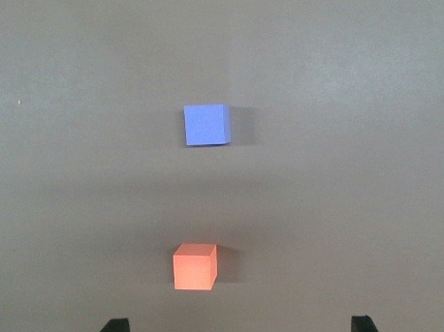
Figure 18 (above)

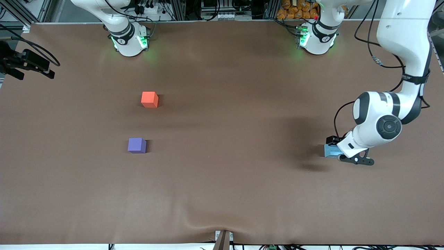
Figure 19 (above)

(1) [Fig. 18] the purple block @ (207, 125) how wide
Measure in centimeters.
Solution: 7.2
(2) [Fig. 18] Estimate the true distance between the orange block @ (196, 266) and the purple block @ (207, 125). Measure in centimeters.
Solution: 23.3
